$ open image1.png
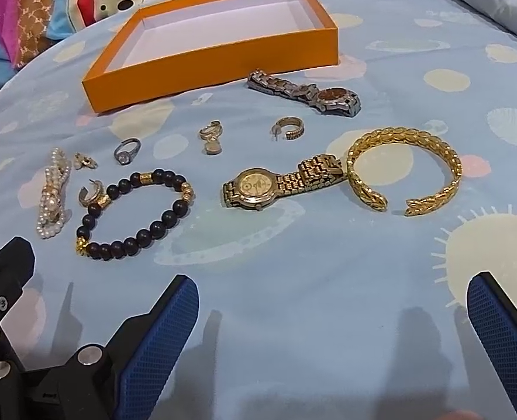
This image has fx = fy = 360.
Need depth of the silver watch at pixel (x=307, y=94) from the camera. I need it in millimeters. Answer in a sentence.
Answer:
It's about 226 mm away.
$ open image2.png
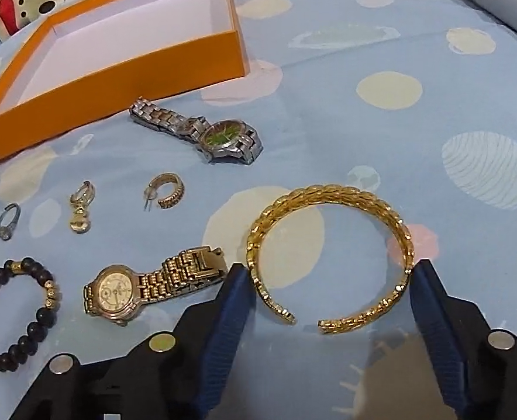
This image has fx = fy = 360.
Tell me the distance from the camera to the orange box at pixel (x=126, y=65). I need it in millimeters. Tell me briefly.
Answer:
Maybe 185 mm.
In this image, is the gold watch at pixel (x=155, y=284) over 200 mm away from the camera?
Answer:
no
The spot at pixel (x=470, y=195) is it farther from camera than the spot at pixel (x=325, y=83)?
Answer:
no
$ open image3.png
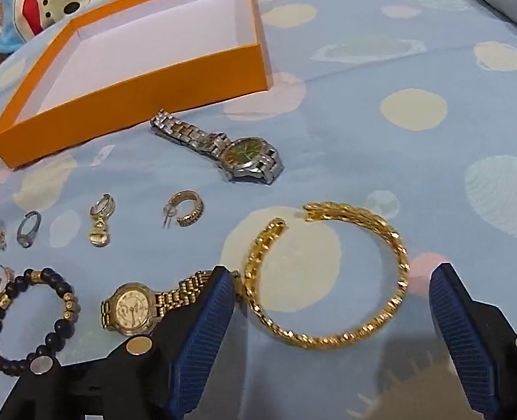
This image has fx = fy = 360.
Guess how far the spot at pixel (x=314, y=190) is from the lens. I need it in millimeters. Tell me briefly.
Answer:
Approximately 155 mm.
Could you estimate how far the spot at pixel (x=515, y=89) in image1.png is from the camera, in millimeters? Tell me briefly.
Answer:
About 204 mm.
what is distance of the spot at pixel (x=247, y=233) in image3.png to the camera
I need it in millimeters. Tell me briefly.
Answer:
Maybe 150 mm.
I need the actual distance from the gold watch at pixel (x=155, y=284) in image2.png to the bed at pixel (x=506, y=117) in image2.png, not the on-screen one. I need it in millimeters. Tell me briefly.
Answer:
Straight line: 182 mm.
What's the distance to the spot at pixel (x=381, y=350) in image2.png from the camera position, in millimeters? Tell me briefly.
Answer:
Somewhere near 105 mm.
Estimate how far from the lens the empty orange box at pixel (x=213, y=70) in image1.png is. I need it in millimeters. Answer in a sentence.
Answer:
The camera is 258 mm from the empty orange box at pixel (x=213, y=70) in image1.png.
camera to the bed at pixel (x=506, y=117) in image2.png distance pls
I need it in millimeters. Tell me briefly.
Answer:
About 149 mm.
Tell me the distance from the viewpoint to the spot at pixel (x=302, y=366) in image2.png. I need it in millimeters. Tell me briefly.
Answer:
Maybe 108 mm.
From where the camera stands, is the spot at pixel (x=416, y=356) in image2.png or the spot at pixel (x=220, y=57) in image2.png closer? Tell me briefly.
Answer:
Looks like the spot at pixel (x=416, y=356) in image2.png.
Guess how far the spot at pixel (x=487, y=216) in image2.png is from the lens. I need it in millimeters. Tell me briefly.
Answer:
Depth: 122 mm.
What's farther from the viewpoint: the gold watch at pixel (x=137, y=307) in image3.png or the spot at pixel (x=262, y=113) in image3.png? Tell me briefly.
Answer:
Looks like the spot at pixel (x=262, y=113) in image3.png.
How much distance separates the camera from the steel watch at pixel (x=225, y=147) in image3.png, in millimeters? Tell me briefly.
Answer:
Around 177 mm.
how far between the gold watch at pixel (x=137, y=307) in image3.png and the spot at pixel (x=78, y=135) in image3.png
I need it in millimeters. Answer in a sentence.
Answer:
My estimate is 133 mm.
